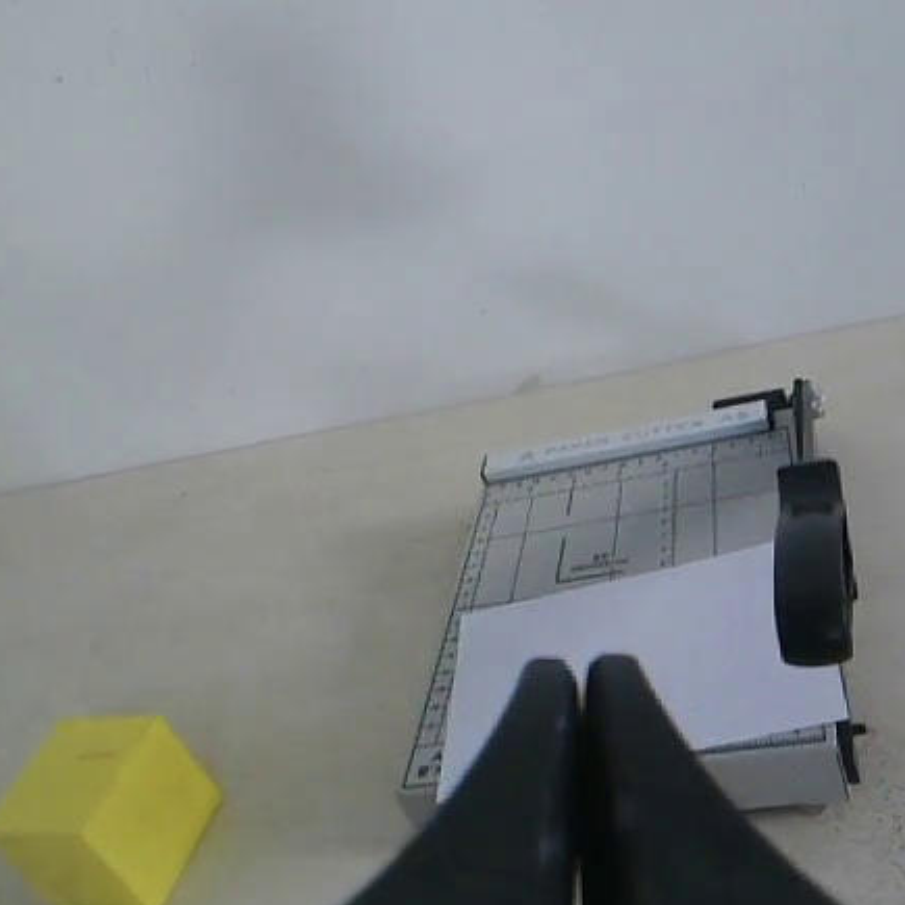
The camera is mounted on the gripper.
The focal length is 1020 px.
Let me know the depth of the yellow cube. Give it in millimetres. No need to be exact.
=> 428 mm
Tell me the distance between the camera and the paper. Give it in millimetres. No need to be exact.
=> 440 mm
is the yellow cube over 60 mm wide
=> yes
